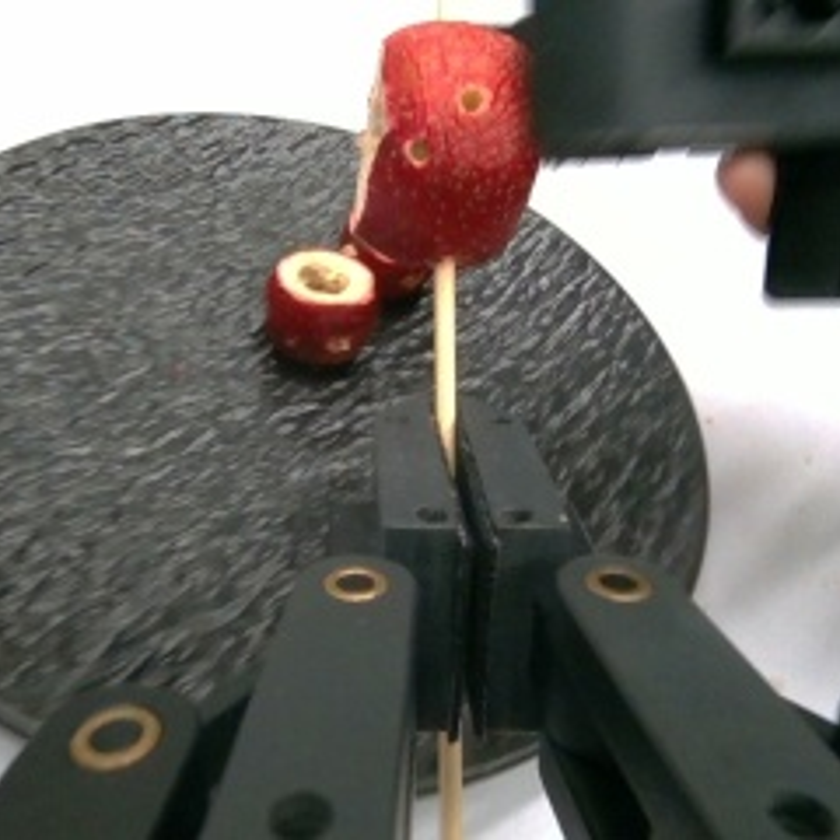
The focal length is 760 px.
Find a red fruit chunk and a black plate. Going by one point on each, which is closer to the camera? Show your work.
Red fruit chunk: pixel (320, 285), depth ≈ 19.8 cm
Black plate: pixel (82, 470), depth ≈ 16.0 cm
Compare the depths: 16.0 < 19.8
Closer to the camera: black plate
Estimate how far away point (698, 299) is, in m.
0.28
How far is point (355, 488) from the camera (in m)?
0.18
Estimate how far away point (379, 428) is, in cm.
9.9
